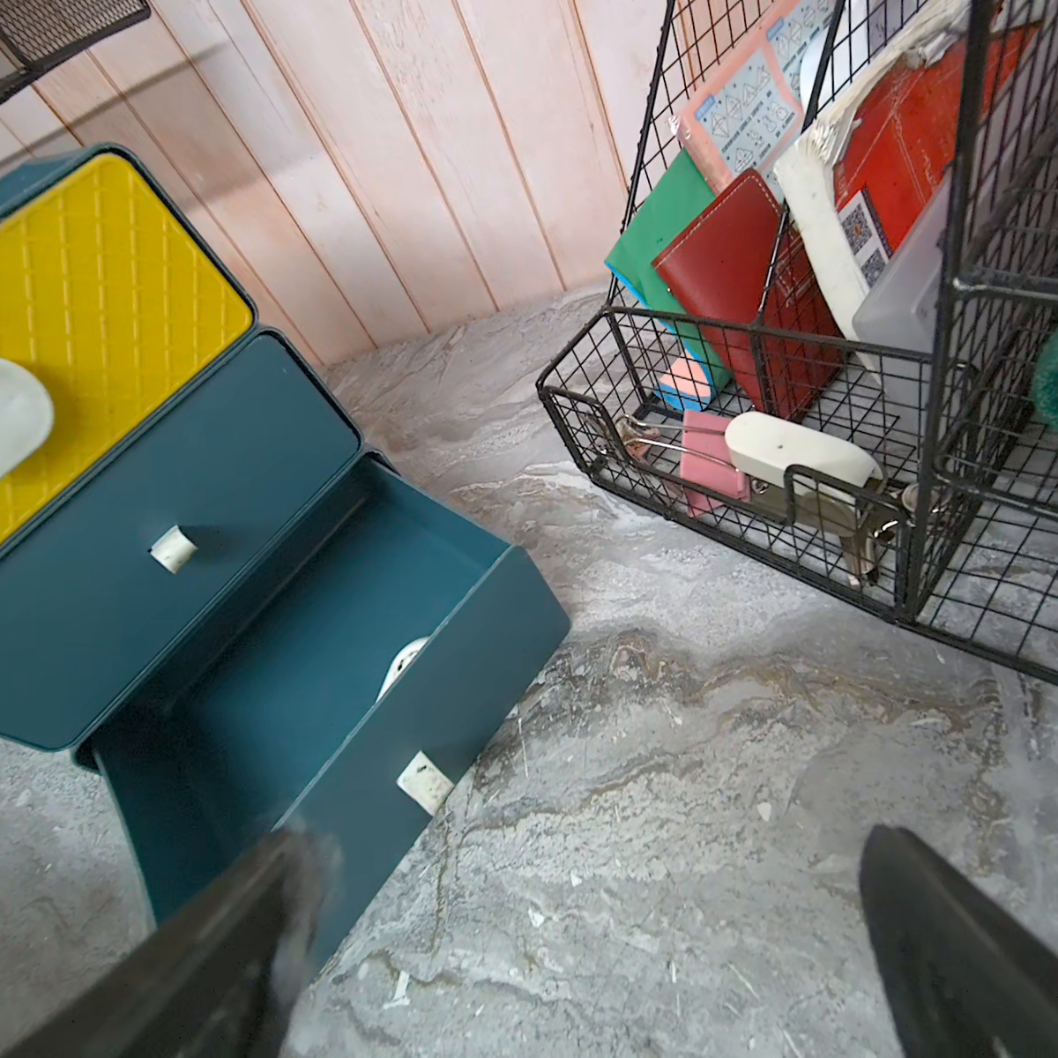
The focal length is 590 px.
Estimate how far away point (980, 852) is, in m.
0.190
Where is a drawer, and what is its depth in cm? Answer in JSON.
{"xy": [32, 651], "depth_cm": 23.7}
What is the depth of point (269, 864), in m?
0.085
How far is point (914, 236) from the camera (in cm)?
22.5
